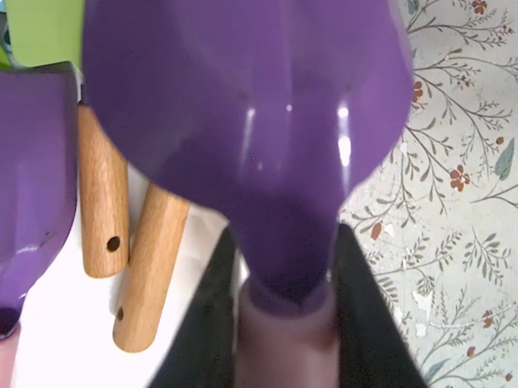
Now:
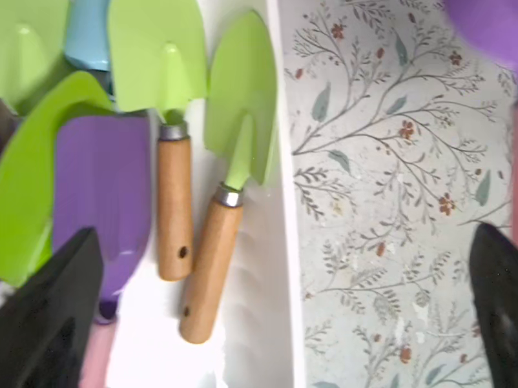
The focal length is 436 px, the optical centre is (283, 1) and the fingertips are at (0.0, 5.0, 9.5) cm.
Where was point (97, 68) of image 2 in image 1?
out of view
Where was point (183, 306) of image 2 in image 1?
[118, 307]
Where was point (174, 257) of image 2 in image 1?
[101, 250]
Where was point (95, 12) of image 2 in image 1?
out of view
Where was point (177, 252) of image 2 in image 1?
[105, 243]
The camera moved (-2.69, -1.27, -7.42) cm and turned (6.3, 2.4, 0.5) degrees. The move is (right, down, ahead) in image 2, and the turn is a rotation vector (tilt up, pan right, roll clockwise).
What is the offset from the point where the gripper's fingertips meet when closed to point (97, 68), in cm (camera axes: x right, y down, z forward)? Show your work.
Same point in image 1: out of view, so can't triangulate
Estimated depth ~ 26.1 cm
Right of the camera ~ -11.2 cm
Down from the camera ~ 3.8 cm
Offset = (right, down, depth) - fingertips = (-11.2, 3.8, 26.1) - (0.0, 5.0, 9.5) = (-11.2, -1.2, 16.6) cm
Between the fingers? no
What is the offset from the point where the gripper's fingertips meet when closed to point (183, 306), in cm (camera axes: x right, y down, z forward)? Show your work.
Same point in image 1: (118, 307)
Lens distortion: small
With the camera's turn undone = (118, 307) rotated by (-6.3, -2.4, -0.5) degrees = (84, 393)
Parallax in x = 84 - 183 = -99 px
Pixels from centre = 84 - 283 = -199 px
Depth = (focal length * move right - pixels from centre * move ahead) / parallax = (436 * (-2.69) - (-199) * (-7.42)) / (-99) = (-1172.84 - 1476.58) / (-99) = -2649.42 / (-99) = 26.8 cm
Right of the camera ~ -6.2 cm
Down from the camera ~ 17.7 cm
Offset = (right, down, depth) - fingertips = (-6.2, 17.7, 26.8) - (0.0, 5.0, 9.5) = (-6.2, 12.7, 17.3) cm
Between the fingers? no
